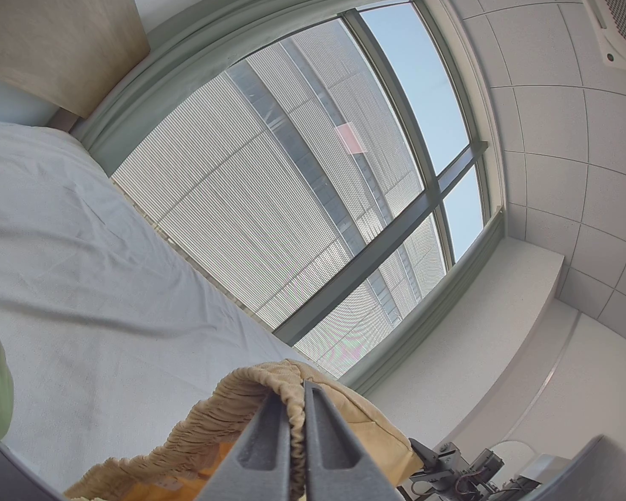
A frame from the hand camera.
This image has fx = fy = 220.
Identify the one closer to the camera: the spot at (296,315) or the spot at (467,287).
the spot at (296,315)
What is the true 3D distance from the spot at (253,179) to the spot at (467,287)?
7.5 feet
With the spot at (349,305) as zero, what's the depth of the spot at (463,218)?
1.6 feet
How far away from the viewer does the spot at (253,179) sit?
3.6 feet
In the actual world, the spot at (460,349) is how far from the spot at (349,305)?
4.0 feet
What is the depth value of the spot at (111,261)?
1.3 feet
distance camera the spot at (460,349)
5.5 feet
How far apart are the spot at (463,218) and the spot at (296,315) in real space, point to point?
6.4 feet
